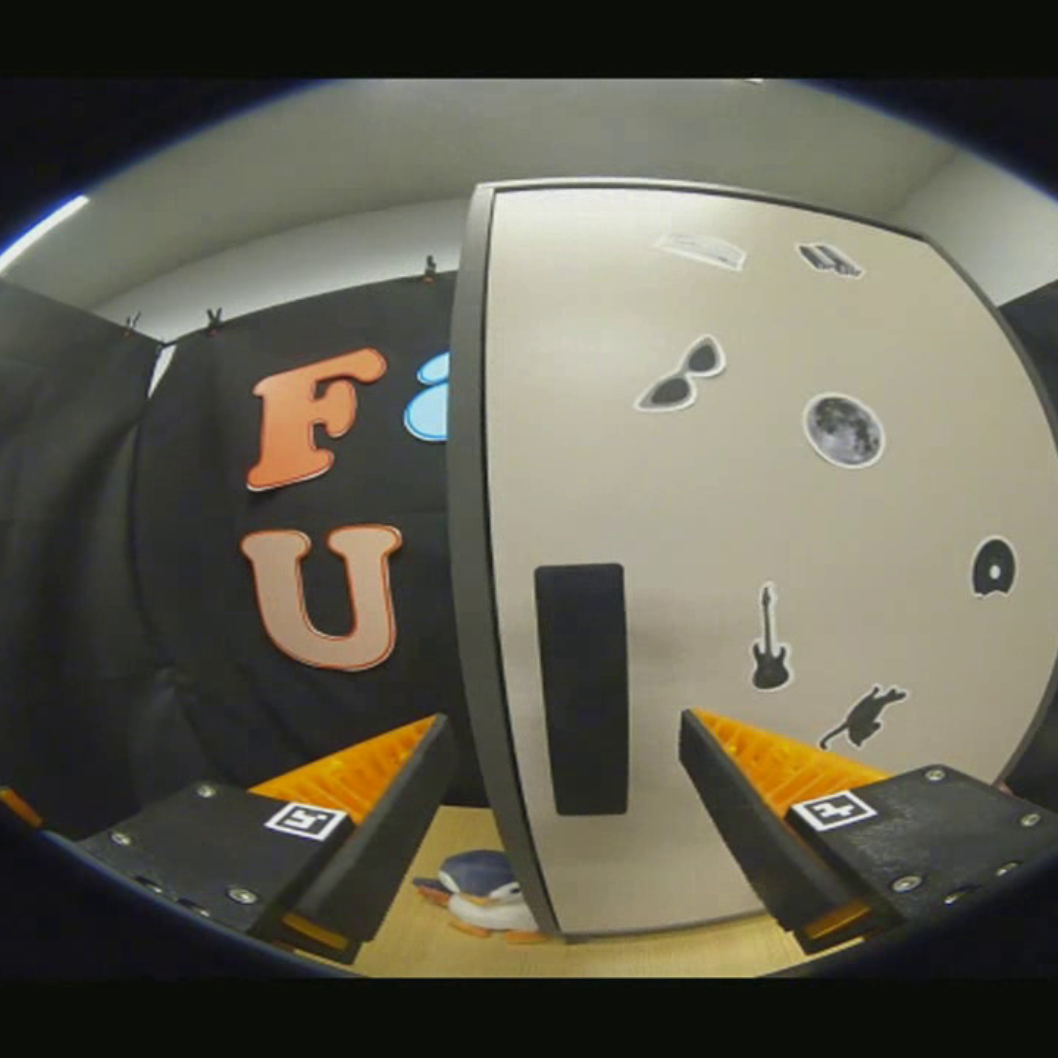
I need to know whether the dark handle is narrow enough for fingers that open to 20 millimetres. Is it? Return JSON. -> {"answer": false}
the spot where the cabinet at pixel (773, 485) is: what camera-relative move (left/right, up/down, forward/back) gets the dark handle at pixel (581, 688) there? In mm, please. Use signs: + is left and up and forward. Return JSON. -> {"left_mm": -93, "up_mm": 105, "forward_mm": 7}
